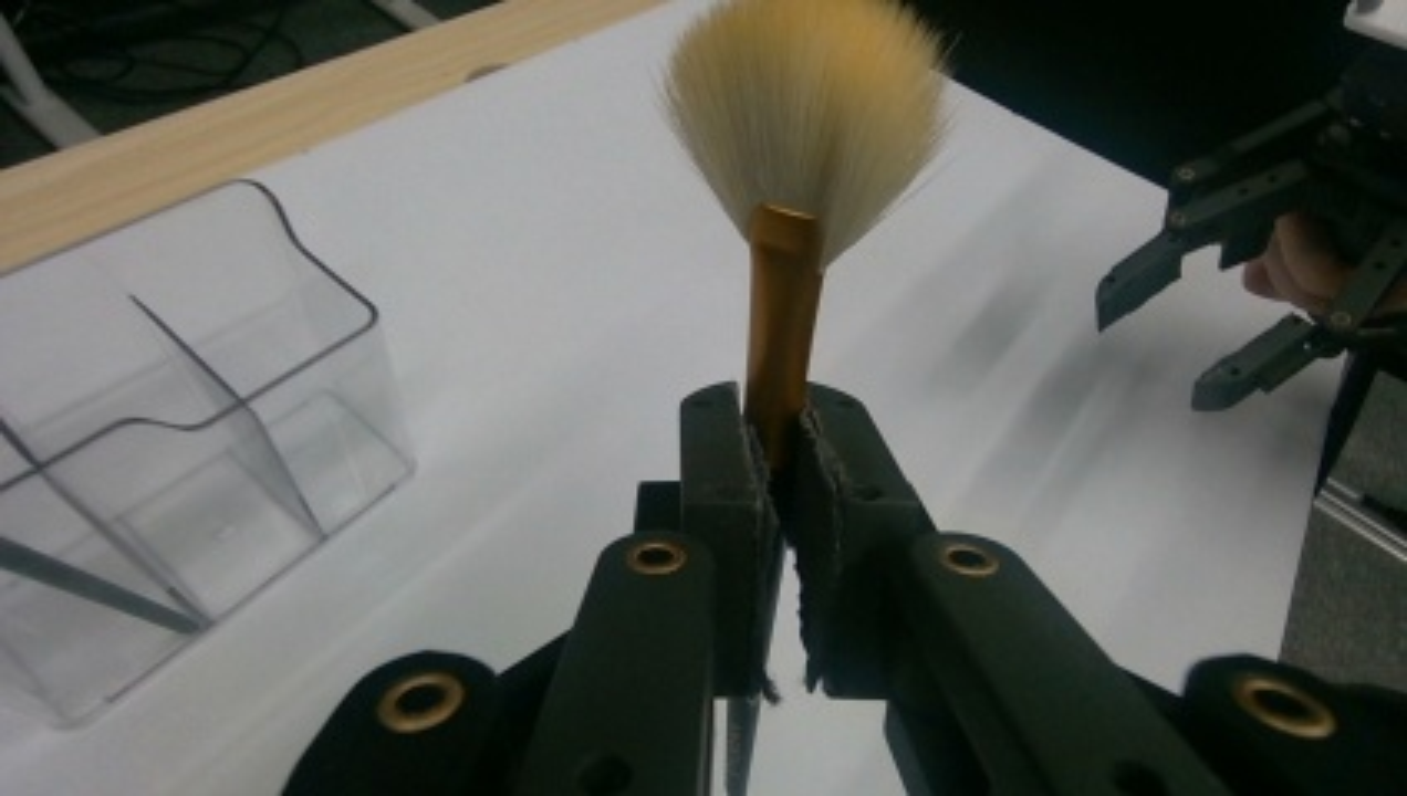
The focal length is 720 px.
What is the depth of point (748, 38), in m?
0.079
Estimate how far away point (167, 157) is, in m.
0.383
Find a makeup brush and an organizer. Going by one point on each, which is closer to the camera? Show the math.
Makeup brush: at (804, 81), depth ≈ 7.8 cm
Organizer: at (204, 432), depth ≈ 18.0 cm
Comparison: 7.8 < 18.0
Closer to the camera: makeup brush
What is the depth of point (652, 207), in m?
0.393
